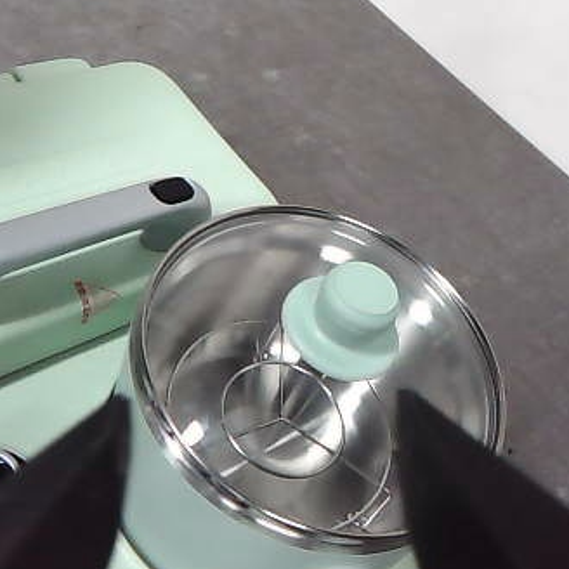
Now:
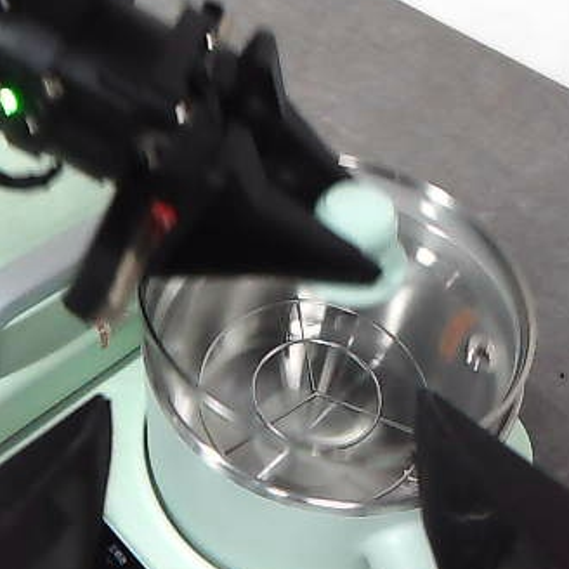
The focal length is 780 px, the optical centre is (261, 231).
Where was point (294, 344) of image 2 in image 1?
[270, 364]
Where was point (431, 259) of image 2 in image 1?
[425, 316]
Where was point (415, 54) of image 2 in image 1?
[433, 109]
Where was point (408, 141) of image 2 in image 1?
[410, 191]
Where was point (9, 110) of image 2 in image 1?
moved
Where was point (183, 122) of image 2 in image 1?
moved
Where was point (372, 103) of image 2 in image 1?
[383, 145]
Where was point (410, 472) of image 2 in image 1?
[357, 516]
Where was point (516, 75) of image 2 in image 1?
[523, 152]
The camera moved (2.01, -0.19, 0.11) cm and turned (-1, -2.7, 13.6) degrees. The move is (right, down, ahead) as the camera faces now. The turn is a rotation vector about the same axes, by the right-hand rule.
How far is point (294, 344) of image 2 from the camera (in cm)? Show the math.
In image 1: (270, 364)
Lens distortion: small
With the camera's turn undone = (270, 364) rotated by (1, 2.7, -13.6) degrees = (336, 340)
Shift in x = 336 - 294 = 42 px
Pixels from centre = 336 - 261 = 75 px
Depth = (focal length * move right - pixels from centre * move ahead) / shift = (780 * 2.01 - 75 * 0.11) / 42 = (1567.8 - 8.25) / 42 = 1559.55 / 42 = 37.1 cm
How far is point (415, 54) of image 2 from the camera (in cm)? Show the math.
In image 1: (433, 109)
Lens distortion: small
With the camera's turn undone = (433, 109) rotated by (1, 2.7, -13.6) degrees = (436, 52)
Shift in x = 436 - 415 = 21 px
Pixels from centre = 436 - 261 = 175 px
Depth = (focal length * move right - pixels from centre * move ahead) / shift = (780 * 2.01 - 175 * 0.11) / 21 = (1567.8 - 19.25) / 21 = 1548.55 / 21 = 73.7 cm
